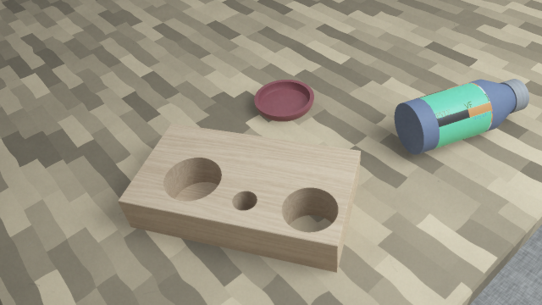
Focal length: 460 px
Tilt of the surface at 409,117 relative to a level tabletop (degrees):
90
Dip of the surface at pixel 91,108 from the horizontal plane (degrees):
0
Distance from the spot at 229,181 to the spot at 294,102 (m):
0.15
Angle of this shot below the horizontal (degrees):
44
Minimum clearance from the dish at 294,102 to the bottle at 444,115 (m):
0.08
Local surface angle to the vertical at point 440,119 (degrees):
47
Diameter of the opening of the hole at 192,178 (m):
0.05
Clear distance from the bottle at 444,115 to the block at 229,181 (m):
0.06
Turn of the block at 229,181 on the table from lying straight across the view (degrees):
17
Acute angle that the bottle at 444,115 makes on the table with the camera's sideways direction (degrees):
19
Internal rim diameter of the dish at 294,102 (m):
0.05
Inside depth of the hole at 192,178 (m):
0.03
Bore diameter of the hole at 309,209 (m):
0.04
